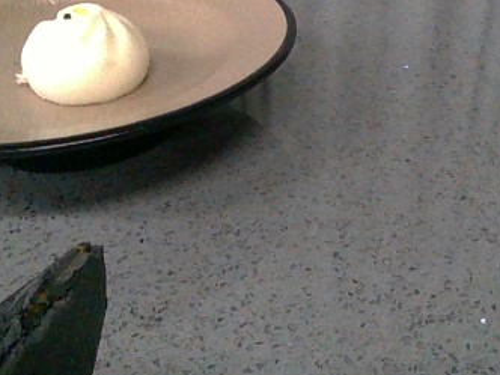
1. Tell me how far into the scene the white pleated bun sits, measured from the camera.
26.5 cm.
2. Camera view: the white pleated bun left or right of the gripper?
Left.
